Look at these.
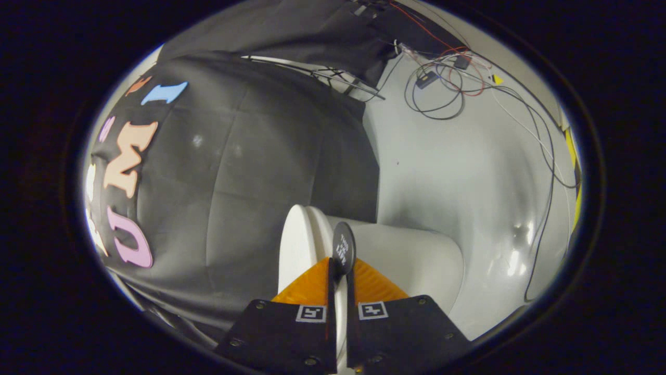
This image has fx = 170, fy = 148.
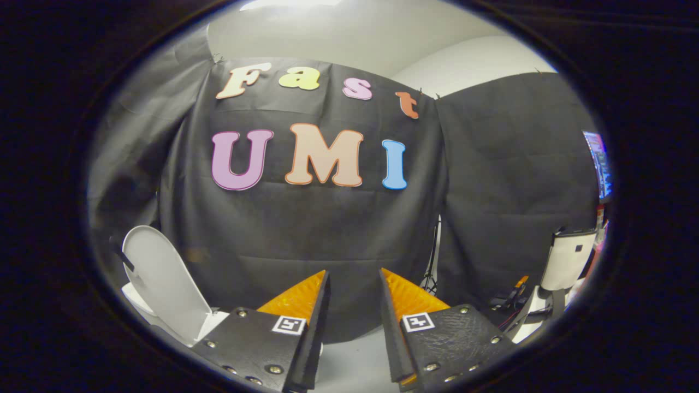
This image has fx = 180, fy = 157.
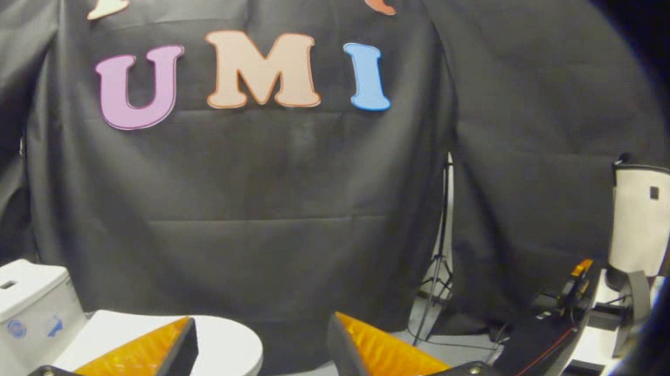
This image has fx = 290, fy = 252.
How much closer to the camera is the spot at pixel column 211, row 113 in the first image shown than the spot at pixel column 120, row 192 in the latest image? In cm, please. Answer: 24.6
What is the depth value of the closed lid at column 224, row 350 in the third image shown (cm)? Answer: 46.5
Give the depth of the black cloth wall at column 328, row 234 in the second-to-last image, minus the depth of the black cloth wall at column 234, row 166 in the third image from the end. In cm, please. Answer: 25.3
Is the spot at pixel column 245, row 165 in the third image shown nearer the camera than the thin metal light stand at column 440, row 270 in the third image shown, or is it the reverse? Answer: spot at pixel column 245, row 165 in the third image shown
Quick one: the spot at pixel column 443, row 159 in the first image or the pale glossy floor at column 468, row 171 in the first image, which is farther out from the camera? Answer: spot at pixel column 443, row 159 in the first image
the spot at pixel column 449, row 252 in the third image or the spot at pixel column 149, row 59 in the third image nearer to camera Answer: spot at pixel column 149, row 59 in the third image
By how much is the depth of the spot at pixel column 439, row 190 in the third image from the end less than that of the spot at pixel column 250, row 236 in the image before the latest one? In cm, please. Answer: 28.9
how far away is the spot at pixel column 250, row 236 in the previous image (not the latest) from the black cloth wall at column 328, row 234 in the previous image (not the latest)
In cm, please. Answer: 35.2
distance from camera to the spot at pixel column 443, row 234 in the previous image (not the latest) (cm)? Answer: 104.6
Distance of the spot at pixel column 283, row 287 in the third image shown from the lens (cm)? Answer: 87.2
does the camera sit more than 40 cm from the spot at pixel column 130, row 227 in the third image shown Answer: yes
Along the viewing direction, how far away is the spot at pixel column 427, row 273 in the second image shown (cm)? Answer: 106.4
